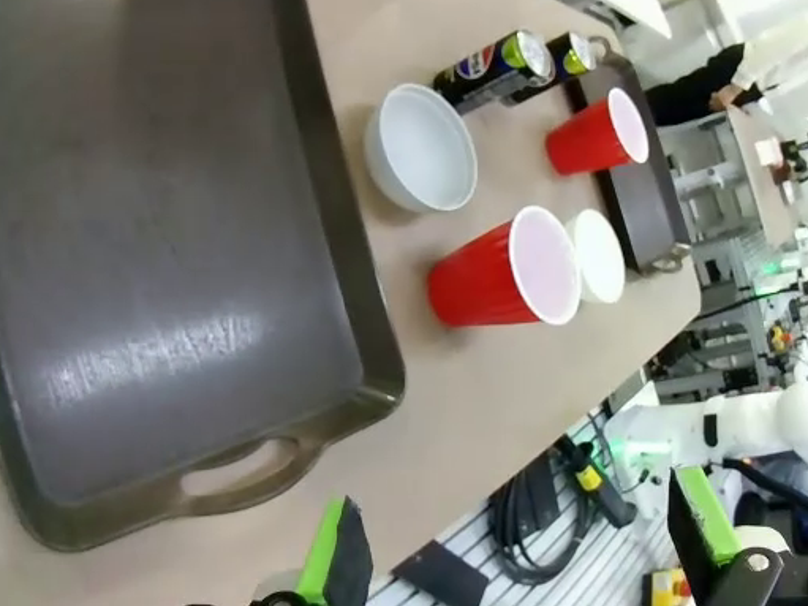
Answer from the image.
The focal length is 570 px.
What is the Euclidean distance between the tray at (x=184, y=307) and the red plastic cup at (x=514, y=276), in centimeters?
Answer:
Approximately 24.4 centimeters
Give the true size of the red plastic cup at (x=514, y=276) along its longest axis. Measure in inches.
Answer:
Approximately 5.0 inches
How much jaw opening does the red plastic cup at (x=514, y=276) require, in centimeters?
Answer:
Approximately 8.2 centimeters
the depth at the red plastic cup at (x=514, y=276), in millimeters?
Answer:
Approximately 445 millimeters
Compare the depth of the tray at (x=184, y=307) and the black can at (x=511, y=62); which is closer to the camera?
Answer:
The tray
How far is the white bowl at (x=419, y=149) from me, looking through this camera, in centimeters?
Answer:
Approximately 52.2 centimeters
